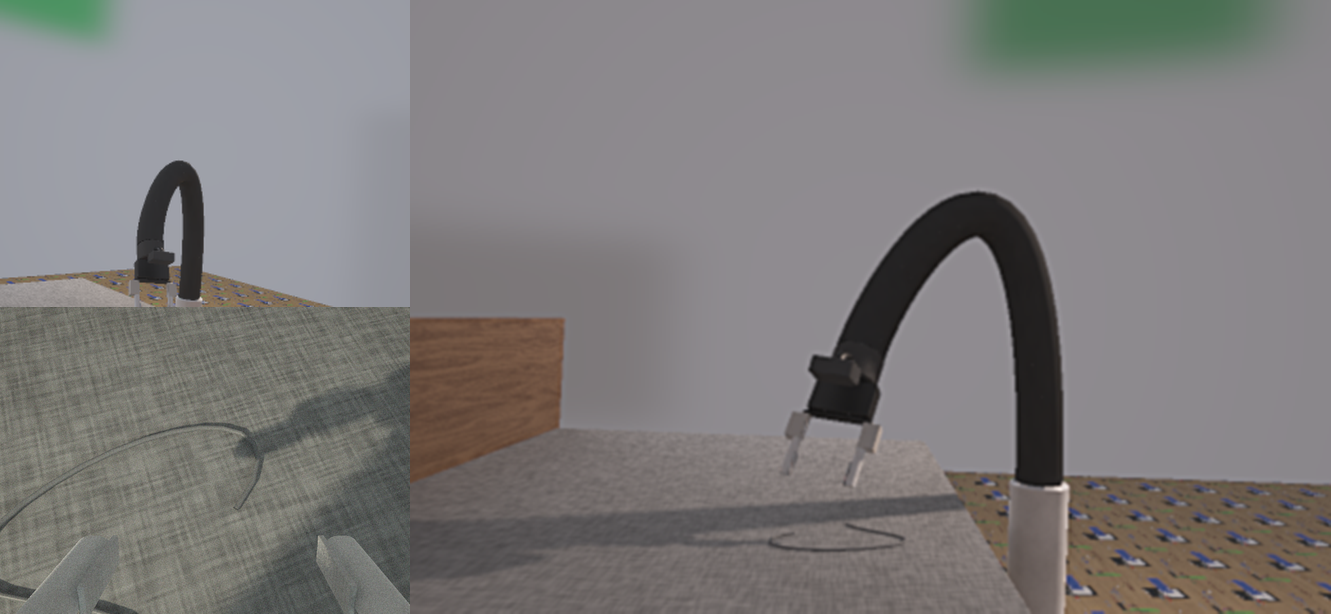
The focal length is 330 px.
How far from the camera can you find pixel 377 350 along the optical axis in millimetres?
242

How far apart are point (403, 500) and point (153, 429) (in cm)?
16.2

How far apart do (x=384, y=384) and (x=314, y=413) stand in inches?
2.41

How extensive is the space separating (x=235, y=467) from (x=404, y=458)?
0.112 metres

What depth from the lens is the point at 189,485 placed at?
0.639ft

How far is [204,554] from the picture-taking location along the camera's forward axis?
17.9cm

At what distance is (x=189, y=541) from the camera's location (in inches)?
7.15

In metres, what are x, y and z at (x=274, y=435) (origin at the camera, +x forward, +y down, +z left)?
(0.210, -0.016, -0.045)

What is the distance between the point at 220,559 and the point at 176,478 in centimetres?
5.4

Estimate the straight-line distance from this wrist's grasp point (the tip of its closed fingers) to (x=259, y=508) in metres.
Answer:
0.074

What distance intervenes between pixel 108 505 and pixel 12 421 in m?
0.082

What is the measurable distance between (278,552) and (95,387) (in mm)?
156

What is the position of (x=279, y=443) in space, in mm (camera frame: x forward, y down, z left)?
(208, -11, -48)

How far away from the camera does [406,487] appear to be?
0.198 meters

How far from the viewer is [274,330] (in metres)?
0.246

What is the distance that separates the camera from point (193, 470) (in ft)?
0.651

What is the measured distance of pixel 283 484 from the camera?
0.645 ft

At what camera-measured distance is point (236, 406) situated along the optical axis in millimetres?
218

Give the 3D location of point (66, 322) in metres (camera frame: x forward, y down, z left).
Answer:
(0.242, -0.099, 0.099)
